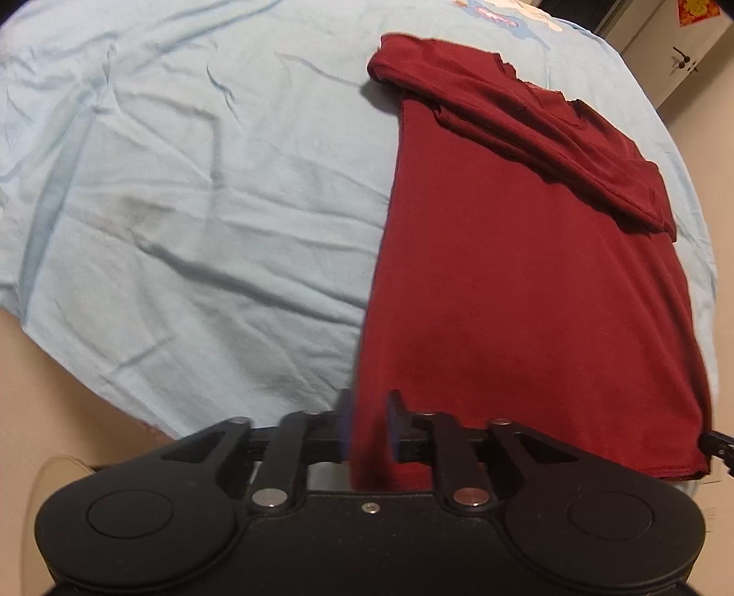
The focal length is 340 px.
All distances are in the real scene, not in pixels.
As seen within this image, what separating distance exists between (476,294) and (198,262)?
0.598 feet

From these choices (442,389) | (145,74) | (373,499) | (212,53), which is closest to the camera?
(373,499)

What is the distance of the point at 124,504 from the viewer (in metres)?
0.047

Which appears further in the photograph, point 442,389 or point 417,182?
point 417,182

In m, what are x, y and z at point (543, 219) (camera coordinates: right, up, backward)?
(0.147, 0.082, -0.260)

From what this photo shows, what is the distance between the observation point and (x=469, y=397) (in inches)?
7.69

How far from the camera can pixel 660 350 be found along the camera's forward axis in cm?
24.5

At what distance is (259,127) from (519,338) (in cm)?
25.0

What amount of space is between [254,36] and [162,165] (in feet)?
0.734

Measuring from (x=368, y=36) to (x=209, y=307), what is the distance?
0.406 meters

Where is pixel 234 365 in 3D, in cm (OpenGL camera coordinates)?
(-8.7, -3.2, -20.6)

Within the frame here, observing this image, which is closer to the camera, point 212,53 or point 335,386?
point 335,386

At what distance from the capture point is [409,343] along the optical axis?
19.6cm

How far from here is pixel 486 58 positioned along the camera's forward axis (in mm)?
360

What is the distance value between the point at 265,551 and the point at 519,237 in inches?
10.18

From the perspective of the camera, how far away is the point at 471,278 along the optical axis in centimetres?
22.1

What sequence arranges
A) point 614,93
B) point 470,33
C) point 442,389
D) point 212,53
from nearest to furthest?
point 442,389 → point 212,53 → point 470,33 → point 614,93

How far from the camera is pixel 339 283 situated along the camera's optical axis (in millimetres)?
211

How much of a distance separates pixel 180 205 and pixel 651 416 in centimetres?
41.9

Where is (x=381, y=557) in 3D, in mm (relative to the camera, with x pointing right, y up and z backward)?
(2, -39, -46)

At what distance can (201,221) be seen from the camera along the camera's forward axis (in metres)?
0.204

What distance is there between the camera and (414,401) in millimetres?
187

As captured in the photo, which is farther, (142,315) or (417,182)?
(417,182)
